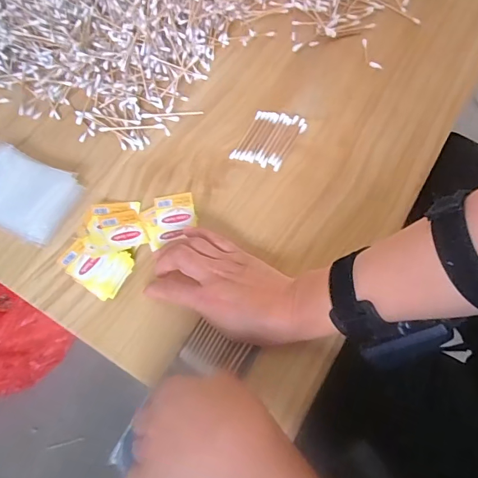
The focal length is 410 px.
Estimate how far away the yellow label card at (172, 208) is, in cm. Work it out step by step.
Opposite edges: (155, 215), (194, 209)
Real size ≈ 4.1 cm
Apparent size = √((194 − 155)² + (215 − 209)²) = 39 px
Depth = focal length × real size / apparent size = 410 × 4.1 / 39 = 43.1 cm
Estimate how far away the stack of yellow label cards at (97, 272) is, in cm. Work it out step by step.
Opposite edges: (68, 248), (123, 284)
Real size ≈ 6.2 cm
Apparent size = √((123 − 68)² + (284 − 248)²) = 66 px
Depth = focal length × real size / apparent size = 410 × 6.2 / 66 = 38.5 cm
